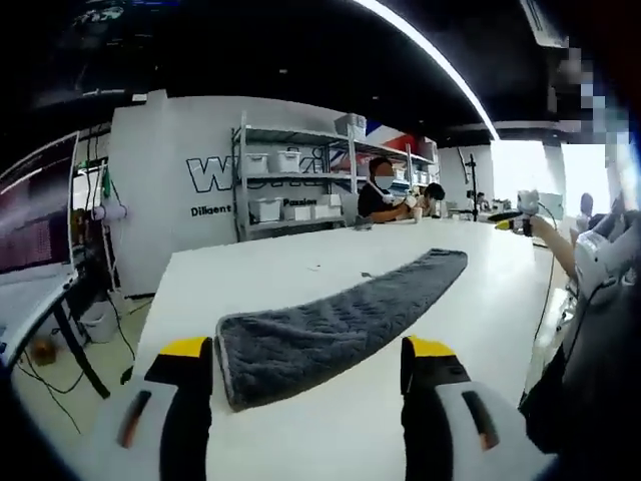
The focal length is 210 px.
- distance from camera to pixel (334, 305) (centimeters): 36
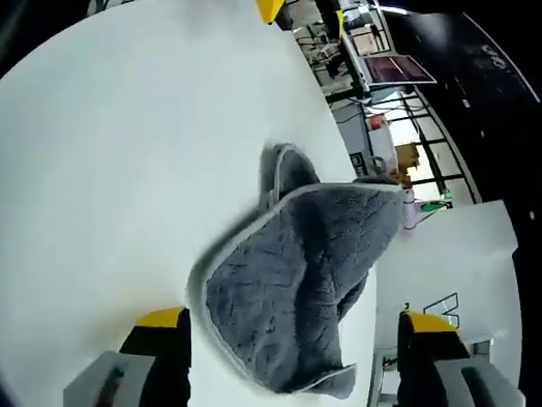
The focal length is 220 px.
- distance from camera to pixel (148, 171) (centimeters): 12
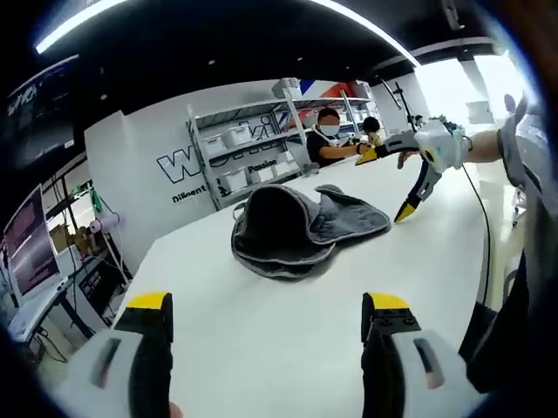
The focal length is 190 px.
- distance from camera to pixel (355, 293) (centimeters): 19
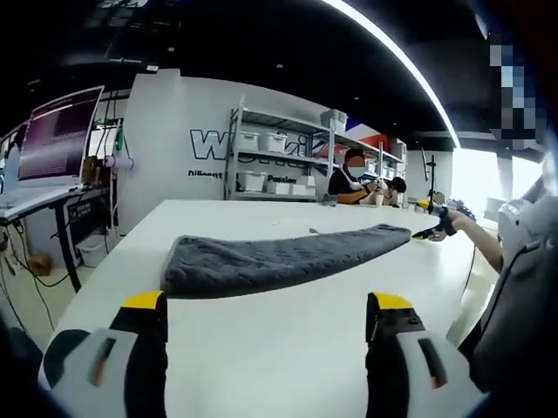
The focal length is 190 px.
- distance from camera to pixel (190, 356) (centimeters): 11
